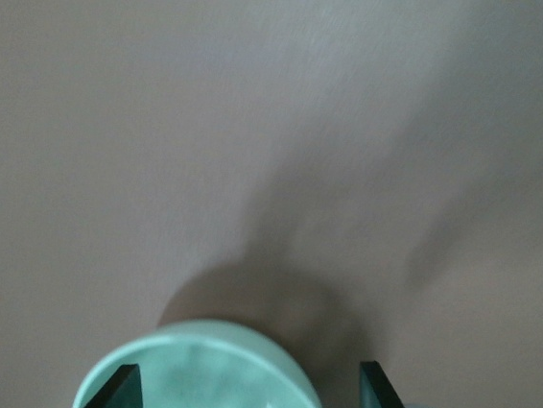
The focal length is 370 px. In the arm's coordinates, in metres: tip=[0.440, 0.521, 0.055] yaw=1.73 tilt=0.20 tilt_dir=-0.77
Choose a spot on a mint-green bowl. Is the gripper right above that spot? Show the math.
Mint-green bowl: pixel (226, 396)
Spot straight below the gripper: (257, 353)
Offset right in the image ≈ -0.028 m
Offset up in the image ≈ -0.053 m
Image right, in the arm's axes = (cos(yaw), sin(yaw)) = (cos(1.73), sin(1.73)) = (-0.159, 0.987)
Image up, in the arm's axes = (-sin(yaw), cos(yaw)) = (-0.987, -0.159)
Move = offset right × image right + offset up × image up = -0.028 × (-0.159, 0.987) + (-0.053) × (-0.987, -0.159) = (0.057, -0.019) m
New position = tip + move = (0.440, 0.521) + (0.057, -0.019) = (0.497, 0.502) m
Length of the move = √(0.057² + (-0.019)²) = 0.060 m
Lined up (within 0.02 m)? 0.060 ≥ 0.02, so no
